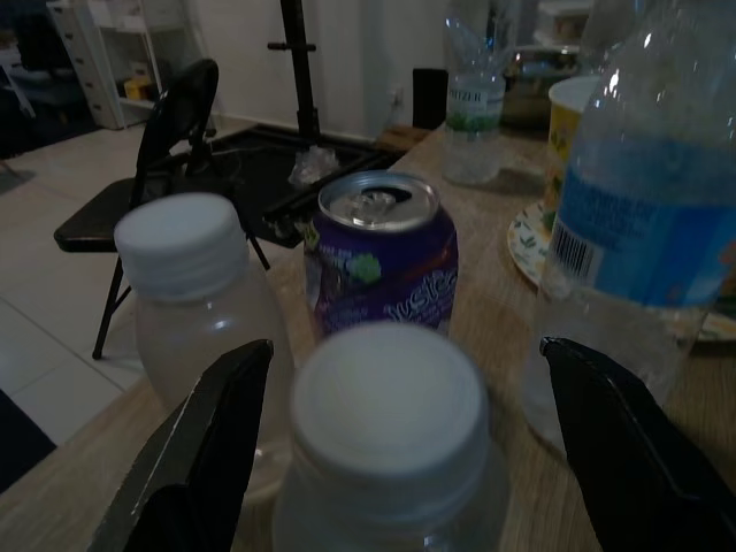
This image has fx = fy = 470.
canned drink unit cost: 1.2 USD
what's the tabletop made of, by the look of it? It looks like wood or a wood-grain laminate.
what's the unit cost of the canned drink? 1.2 USD
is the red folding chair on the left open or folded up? The folding chair on the left is black, not red, and it's open.
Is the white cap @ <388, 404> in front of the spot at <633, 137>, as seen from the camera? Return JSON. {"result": true}
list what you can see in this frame Two white-capped bottles, a purple drink can, larger clear plastic bottles, a yellow cup, a patterned plate, a black folding chair and the gripper's black fingers.
